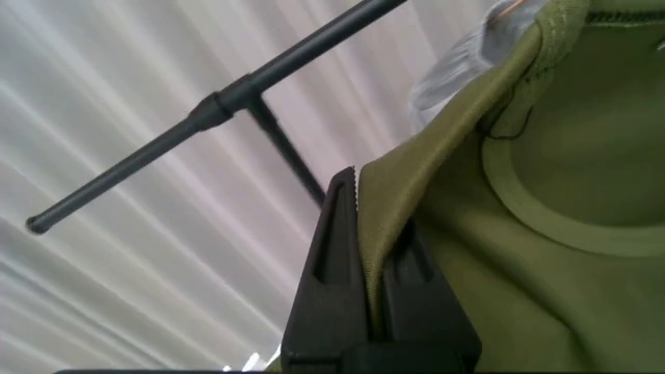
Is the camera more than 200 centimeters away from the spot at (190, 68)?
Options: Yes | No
No
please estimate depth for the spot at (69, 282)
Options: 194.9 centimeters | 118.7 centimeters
118.7 centimeters
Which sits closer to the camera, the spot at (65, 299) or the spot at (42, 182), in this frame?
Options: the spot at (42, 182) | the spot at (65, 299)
the spot at (42, 182)
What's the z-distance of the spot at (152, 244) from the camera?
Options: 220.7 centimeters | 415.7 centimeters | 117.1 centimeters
117.1 centimeters
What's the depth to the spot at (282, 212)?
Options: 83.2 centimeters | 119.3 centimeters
119.3 centimeters
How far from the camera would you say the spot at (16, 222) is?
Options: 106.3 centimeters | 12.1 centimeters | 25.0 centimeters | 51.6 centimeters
106.3 centimeters
